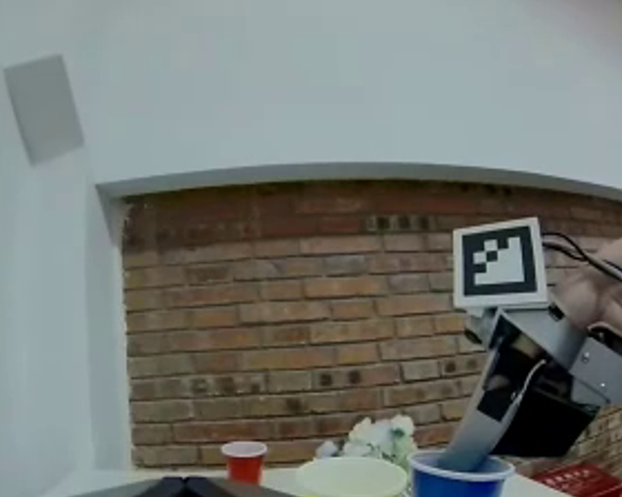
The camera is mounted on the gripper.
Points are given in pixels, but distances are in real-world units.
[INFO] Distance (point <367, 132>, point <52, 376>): 37.0 in
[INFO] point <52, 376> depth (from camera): 19.3 in
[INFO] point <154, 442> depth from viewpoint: 26.4 in
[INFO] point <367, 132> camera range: 35.5 in
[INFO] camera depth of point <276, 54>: 35.8 in
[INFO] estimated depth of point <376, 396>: 33.9 in
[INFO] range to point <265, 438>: 29.6 in
